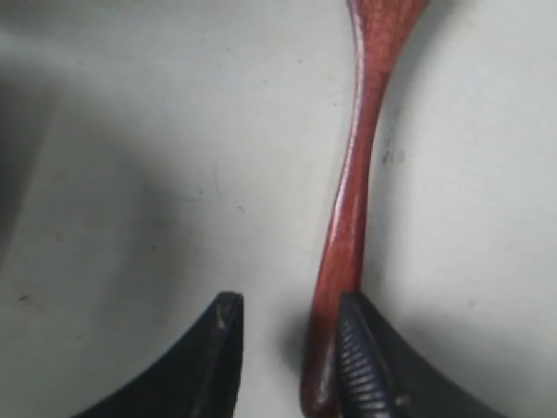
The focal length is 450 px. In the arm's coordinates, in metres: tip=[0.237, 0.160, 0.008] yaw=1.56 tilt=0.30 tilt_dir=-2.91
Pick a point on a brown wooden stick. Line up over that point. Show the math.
Brown wooden stick: at (383, 22)
Where the gripper would land: (296, 302)
Gap right in the picture ~ 0.023 m
Gap up in the picture ~ 0.081 m
Picture right, in the arm's axes = (cos(yaw), sin(yaw)) = (cos(1.56), sin(1.56)) = (0.011, 1.000)
Picture up, in the arm's axes = (-sin(yaw), cos(yaw)) = (-1.000, 0.011)
Move = gap right * picture right + gap up * picture up = 0.023 * (0.011, 1.000) + 0.081 * (-1.000, 0.011) = (-0.081, 0.024) m
Target = tip + move = (0.237, 0.160) + (-0.081, 0.024) = (0.156, 0.184) m
Distance to move = sqrt((-0.081)**2 + 0.024**2) = 0.084 m
Lined up already (within 0.02 m)? 0.084 >= 0.02, so no
